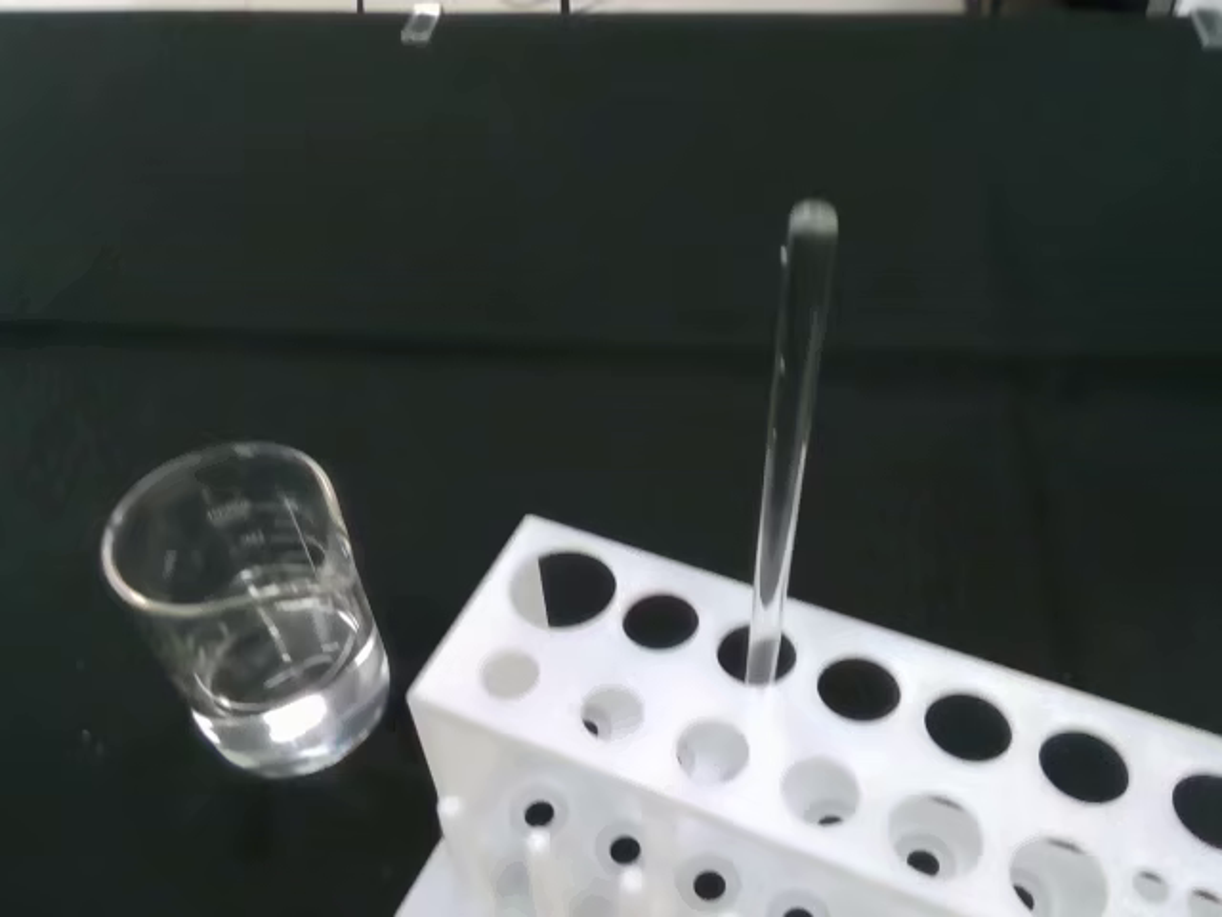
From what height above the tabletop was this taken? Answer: 35.6 centimeters.
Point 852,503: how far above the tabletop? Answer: 0.0 centimeters.
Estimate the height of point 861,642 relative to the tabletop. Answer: 8.7 centimeters.
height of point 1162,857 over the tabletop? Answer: 8.8 centimeters.
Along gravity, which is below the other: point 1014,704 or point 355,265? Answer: Point 355,265.
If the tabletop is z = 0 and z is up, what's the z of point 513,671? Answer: 8.0 centimeters.
